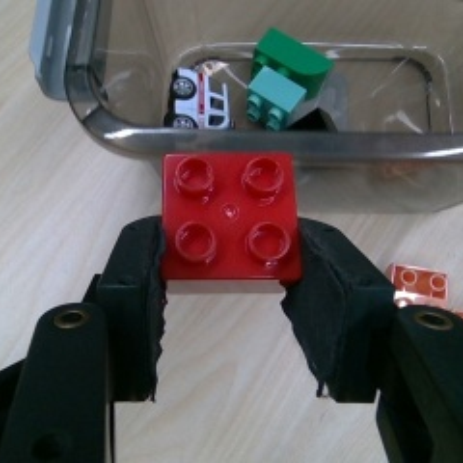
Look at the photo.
Question: Give me the width of the red brick at column 228, row 218, please.
Answer: 3.2 cm

Question: Find the real distance, not the image one, between the toy car at column 199, row 95 and the red brick at column 228, row 218.
Answer: 17.3 cm

Question: Where along the depth axis is the toy car at column 199, row 95, counting from the camera?
Answer: 25.4 cm

